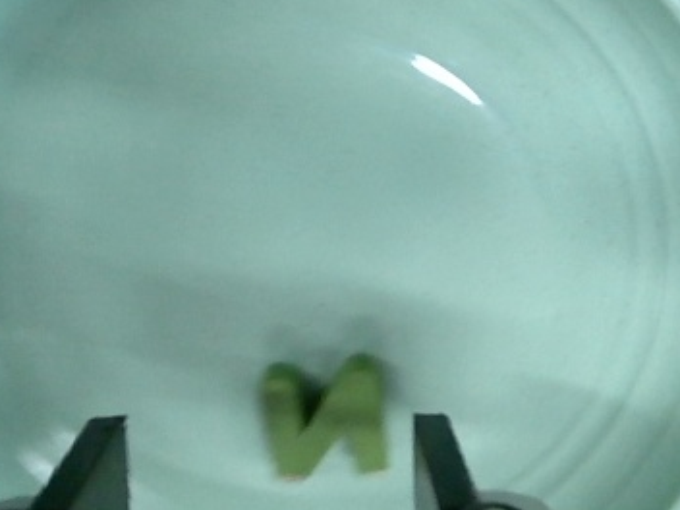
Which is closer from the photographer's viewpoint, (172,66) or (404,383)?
(172,66)

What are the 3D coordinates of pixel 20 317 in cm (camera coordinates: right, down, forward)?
(-7.9, 1.5, 18.3)

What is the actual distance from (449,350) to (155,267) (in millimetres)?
74

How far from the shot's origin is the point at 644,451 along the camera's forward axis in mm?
181

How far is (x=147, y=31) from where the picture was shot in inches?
6.29

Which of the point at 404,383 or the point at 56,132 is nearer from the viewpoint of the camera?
the point at 56,132

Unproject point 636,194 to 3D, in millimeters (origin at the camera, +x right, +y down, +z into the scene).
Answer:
(66, -14, 168)

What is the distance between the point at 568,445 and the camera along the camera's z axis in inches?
7.48

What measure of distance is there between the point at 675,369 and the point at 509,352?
0.121 ft

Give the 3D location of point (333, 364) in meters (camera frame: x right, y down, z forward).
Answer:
(-0.002, 0.026, 0.188)

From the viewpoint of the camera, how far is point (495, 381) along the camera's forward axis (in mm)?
189

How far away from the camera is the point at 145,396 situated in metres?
0.19

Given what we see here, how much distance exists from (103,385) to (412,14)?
118 mm

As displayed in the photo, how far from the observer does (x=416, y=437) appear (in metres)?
0.15

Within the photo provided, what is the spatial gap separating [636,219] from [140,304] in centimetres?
11.8

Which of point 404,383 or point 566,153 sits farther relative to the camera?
point 404,383

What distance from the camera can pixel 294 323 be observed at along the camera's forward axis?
185 millimetres

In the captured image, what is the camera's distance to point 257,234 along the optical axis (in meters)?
0.18

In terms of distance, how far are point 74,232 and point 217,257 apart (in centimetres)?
3.5

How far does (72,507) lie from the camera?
0.13 meters

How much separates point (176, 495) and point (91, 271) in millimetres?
64
